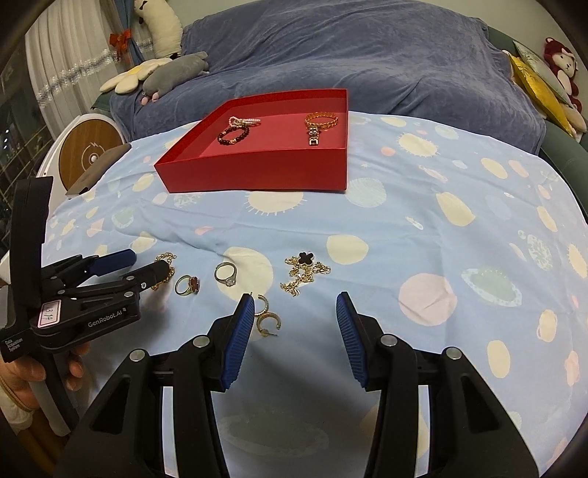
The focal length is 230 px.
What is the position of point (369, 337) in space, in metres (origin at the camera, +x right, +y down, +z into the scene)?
(0.030, 0.040, 0.081)

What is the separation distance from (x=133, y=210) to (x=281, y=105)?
31.9 centimetres

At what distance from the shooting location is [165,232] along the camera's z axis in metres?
0.223

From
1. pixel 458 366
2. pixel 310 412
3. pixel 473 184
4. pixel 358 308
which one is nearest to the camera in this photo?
pixel 458 366

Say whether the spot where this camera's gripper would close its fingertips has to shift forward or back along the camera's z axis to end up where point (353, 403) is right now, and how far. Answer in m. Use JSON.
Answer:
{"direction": "back", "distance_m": 0.018}

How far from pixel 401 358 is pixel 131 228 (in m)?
0.312

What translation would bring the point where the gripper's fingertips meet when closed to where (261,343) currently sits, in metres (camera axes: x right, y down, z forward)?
(-0.024, 0.037, 0.016)

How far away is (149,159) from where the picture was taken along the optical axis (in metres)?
0.377

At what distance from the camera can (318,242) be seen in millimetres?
196

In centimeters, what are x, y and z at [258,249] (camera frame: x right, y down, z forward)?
(-3.1, 0.9, 19.6)

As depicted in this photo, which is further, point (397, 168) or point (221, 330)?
point (397, 168)

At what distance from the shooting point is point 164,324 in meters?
0.160

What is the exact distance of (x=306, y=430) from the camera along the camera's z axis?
0.104 metres

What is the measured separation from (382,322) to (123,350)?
222mm

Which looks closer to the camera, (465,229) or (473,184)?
(465,229)

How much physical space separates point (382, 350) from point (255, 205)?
0.196 meters

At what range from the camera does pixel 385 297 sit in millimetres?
155

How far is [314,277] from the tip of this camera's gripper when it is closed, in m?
0.048

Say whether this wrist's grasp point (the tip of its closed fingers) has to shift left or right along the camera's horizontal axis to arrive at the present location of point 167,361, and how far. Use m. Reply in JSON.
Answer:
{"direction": "left", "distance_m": 0.050}

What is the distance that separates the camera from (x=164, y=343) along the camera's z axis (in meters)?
0.149

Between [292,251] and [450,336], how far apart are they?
147 mm

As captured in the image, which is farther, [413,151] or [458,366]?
[413,151]

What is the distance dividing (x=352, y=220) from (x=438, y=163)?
171mm

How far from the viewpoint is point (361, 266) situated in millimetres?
175

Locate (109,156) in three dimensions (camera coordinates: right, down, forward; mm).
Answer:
(-515, -228, 443)

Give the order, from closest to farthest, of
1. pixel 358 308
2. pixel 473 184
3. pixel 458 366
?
pixel 458 366, pixel 358 308, pixel 473 184

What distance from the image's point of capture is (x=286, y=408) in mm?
115
